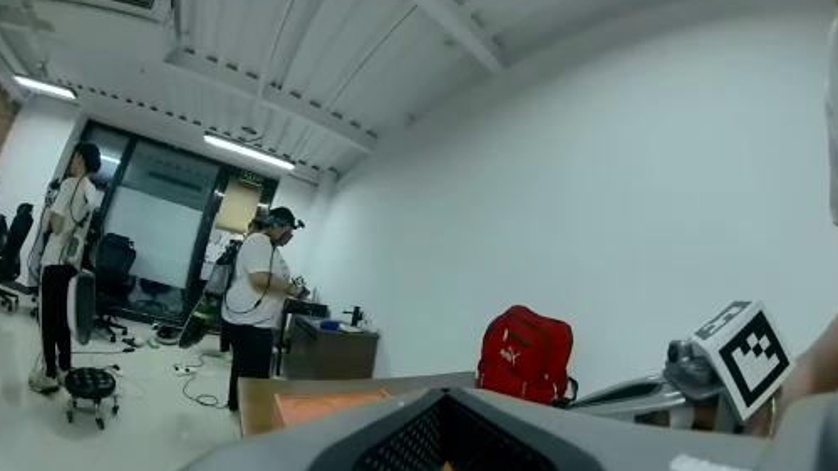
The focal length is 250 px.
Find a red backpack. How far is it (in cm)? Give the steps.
Position in the image: (525, 346)
Edges: (484, 343), (567, 364)
Size in pixels = sqrt((567 - 484)**2 + (364 - 343)**2) = 86 px
Actual size ~ 29.8 cm
Distance = focal length * actual size / size in pixels = 250 * 29.8 / 86 = 86.6 cm
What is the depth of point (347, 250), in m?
2.486
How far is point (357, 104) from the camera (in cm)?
221.7
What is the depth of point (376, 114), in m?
2.342
